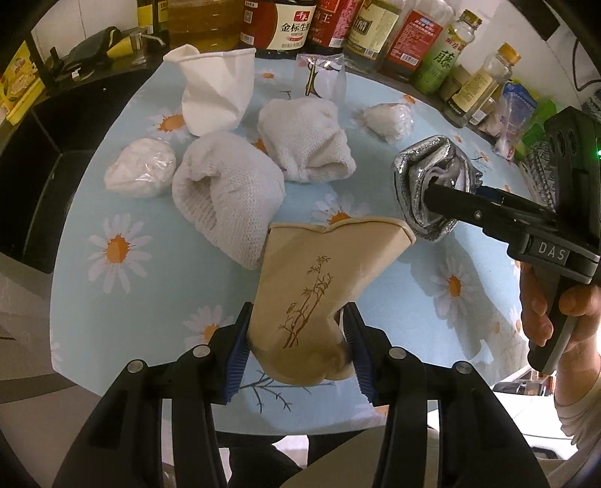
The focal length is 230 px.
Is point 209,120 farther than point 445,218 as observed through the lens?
Yes

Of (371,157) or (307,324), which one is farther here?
(371,157)

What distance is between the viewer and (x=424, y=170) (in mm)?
131

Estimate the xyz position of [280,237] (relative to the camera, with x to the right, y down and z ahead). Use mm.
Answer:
(-12, -8, 125)

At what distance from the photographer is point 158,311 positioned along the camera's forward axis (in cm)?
13.7

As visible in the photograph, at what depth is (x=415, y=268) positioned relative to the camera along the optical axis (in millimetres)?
190

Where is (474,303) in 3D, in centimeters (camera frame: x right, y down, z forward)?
(18.9, 5.8, 19.8)

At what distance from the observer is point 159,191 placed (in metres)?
0.148

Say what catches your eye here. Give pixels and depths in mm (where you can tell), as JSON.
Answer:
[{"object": "crushed white paper cup", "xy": [214, 94], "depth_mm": 141}, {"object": "crushed tan paper cup", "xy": [319, 297], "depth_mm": 87}, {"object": "clear plastic cup", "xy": [325, 81]}, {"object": "daisy-print tablecloth", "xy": [158, 300], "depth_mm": 139}]

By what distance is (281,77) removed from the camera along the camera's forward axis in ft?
0.763

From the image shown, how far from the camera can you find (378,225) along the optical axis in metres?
0.094

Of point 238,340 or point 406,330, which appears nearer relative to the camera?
point 238,340

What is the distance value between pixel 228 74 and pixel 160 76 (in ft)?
0.594

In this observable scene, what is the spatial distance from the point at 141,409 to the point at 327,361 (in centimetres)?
7.3

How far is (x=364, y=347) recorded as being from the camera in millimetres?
81

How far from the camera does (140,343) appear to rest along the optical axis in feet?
0.415

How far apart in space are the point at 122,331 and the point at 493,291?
378 millimetres

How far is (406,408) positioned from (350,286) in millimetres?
49
